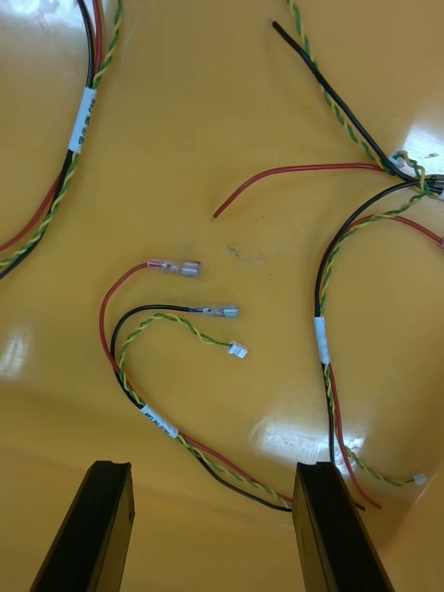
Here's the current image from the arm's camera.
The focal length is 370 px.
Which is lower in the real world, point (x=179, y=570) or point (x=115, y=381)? Point (x=115, y=381)
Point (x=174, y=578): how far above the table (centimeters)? 3.8cm
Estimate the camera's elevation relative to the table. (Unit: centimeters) 15.2cm
